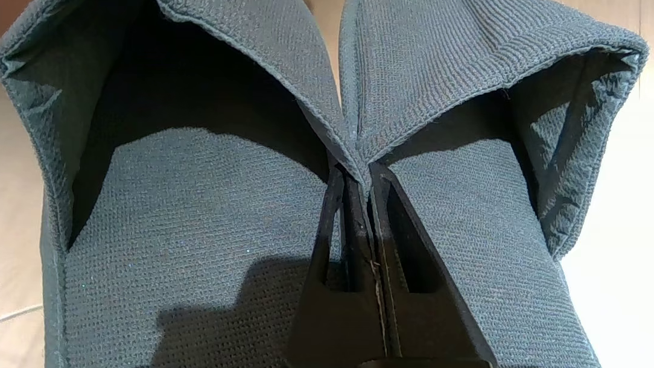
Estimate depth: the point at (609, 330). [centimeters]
58.2cm
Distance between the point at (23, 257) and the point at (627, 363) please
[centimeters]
108.9cm
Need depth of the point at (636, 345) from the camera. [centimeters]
56.9cm
